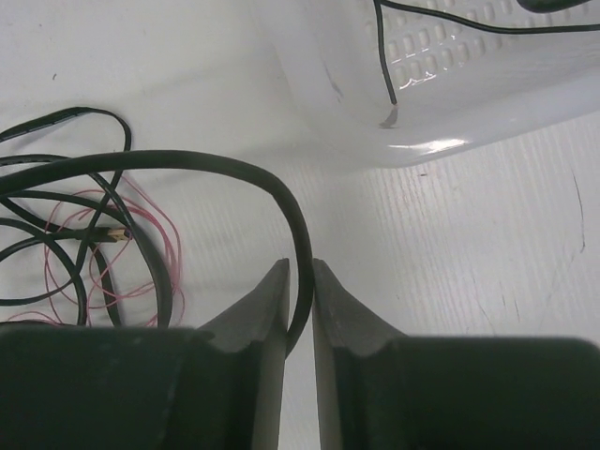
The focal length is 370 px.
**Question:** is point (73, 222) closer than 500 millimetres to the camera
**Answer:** Yes.

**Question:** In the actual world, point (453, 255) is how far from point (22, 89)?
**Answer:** 330 millimetres.

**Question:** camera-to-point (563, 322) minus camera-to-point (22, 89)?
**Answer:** -35 millimetres.

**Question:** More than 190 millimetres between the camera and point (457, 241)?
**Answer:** Yes.

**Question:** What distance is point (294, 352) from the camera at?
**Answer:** 261 millimetres.

